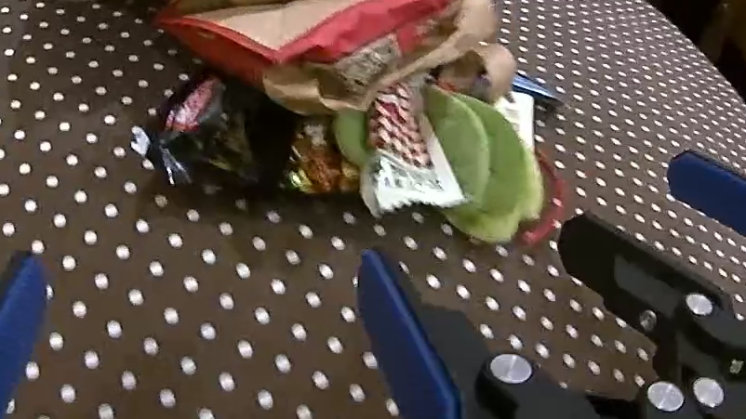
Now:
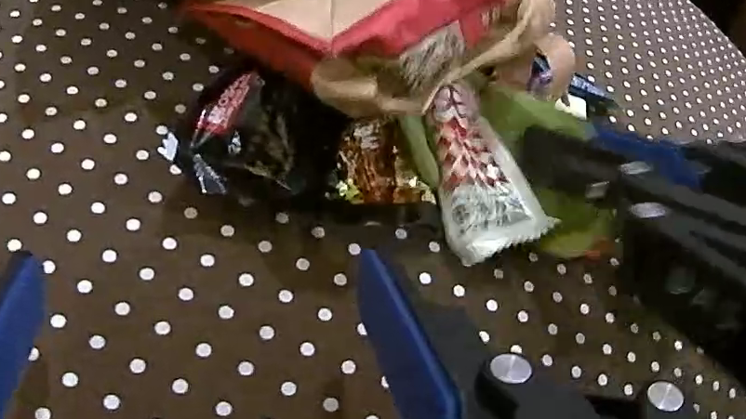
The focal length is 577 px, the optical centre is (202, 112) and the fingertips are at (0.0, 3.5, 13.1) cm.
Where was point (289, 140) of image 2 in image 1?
[246, 136]
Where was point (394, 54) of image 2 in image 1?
[334, 60]
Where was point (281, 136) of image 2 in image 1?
[239, 132]
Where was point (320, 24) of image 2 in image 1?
[271, 35]
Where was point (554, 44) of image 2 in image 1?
[494, 50]
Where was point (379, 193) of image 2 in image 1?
[328, 183]
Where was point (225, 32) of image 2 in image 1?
[192, 43]
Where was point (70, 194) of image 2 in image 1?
[57, 186]
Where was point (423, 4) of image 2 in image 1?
[362, 17]
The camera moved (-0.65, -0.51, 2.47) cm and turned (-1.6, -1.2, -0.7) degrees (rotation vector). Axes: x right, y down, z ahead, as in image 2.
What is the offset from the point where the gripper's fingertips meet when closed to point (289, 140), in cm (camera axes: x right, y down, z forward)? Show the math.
Same point in image 1: (246, 136)
Lens distortion: small
Without the rotation = (246, 136) rotated by (1.6, 1.2, 0.7) degrees = (258, 121)
Disparity in x = 258 - 289 = -31 px
Pixels from centre = 258 - 202 = 56 px
Depth = (focal length * move right - pixels from centre * move ahead) / disparity = (577 * (-0.65) - 56 * 2.47) / (-31) = (-375.05 - 138.32) / (-31) = -513.37 / (-31) = 16.6 cm
Right of the camera = (x - centre x) * depth / focal length = (289 - 202) * 16.6 / 577 = 2.5 cm
Down from the camera = (y - centre y) * depth / focal length = (140 - 112) * 16.6 / 577 = 0.8 cm
From the fingertips = (right, down, depth) - fingertips = (2.5, 0.8, 16.6) - (0.0, 3.5, 13.1) = (2.5, -2.7, 3.5) cm
Is that point where the fingertips would close? no
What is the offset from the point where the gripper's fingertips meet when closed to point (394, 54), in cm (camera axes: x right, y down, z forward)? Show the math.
Same point in image 1: (334, 60)
Lens distortion: too large to triangulate
Depth ≈ 13.5 cm
Right of the camera ≈ 4.7 cm
Down from the camera ≈ -1.4 cm
From the fingertips = (right, down, depth) - fingertips = (4.7, -1.4, 13.5) - (0.0, 3.5, 13.1) = (4.7, -4.9, 0.4) cm
Is that point where the fingertips would close? no
